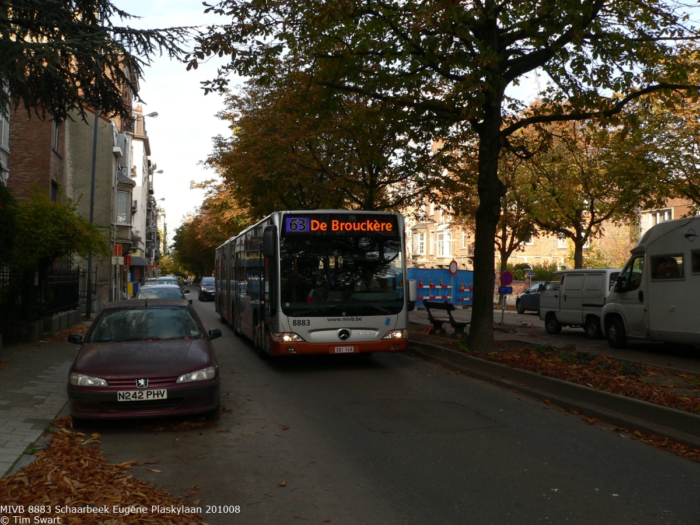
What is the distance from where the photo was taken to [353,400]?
30.7 feet

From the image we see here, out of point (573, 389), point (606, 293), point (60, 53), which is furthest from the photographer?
point (606, 293)

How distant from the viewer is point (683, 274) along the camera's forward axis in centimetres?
1418

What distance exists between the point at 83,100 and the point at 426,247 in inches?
2177

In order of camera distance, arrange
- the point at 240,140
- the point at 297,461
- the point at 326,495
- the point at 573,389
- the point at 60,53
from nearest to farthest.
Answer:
the point at 326,495
the point at 297,461
the point at 573,389
the point at 60,53
the point at 240,140

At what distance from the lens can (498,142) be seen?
13289mm

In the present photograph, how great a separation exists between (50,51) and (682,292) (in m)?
13.7

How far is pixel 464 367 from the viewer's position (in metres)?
12.3

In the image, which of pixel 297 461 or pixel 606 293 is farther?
pixel 606 293

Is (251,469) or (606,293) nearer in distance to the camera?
(251,469)

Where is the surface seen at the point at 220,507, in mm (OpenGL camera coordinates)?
(-1014, -1912, -5027)

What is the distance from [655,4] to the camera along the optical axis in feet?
39.2

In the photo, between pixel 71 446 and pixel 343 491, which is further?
pixel 71 446

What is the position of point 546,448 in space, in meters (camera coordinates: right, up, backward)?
(2.05, -1.95, -6.72)

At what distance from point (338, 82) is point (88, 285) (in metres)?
16.3

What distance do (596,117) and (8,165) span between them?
23.1 metres

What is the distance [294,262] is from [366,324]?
1760 millimetres

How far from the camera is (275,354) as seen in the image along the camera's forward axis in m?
11.6

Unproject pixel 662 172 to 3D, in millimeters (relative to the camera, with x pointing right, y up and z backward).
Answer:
(10879, 3139, -22406)

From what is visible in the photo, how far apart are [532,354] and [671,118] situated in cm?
1418

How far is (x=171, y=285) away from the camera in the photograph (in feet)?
73.8

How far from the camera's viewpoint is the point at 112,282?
40406mm

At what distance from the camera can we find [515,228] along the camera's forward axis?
126 ft
